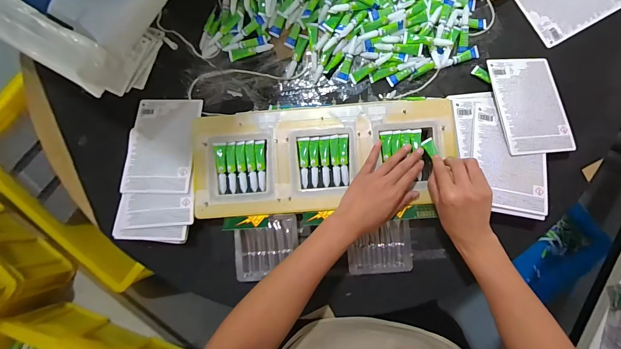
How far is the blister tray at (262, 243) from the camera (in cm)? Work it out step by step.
Edges: (295, 214), (238, 281)
True size ≈ 14.3 cm
Size in pixels = sqrt((295 - 238)^2 + (281 - 214)^2) = 88 px
Focal length ≈ 320 px
Depth = focal length * true size / size in pixels = 320 * 14.3 / 88 = 52.0 cm
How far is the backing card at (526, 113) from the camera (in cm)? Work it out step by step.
Edges: (517, 58), (543, 153)
True size ≈ 16.3 cm
Size in pixels = sqrt((543 - 517)^2 + (153 - 58)^2) = 98 px
Depth = focal length * true size / size in pixels = 320 * 16.3 / 98 = 53.2 cm
